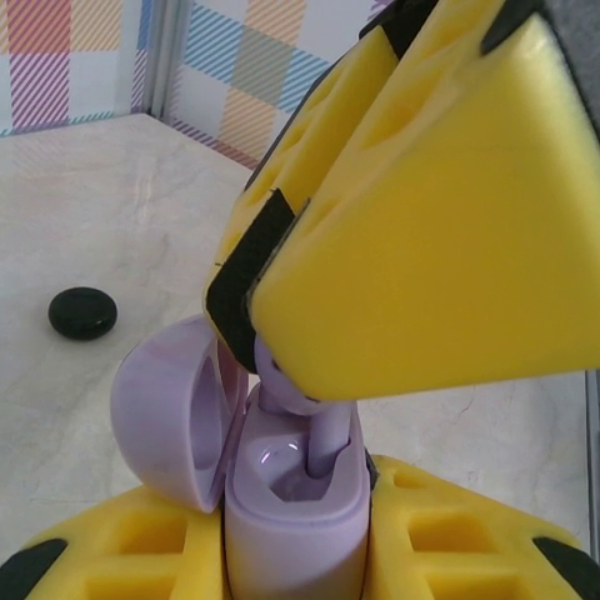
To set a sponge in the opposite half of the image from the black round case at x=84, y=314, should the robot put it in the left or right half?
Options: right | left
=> right
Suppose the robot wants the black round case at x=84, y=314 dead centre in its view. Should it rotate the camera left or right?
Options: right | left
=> left
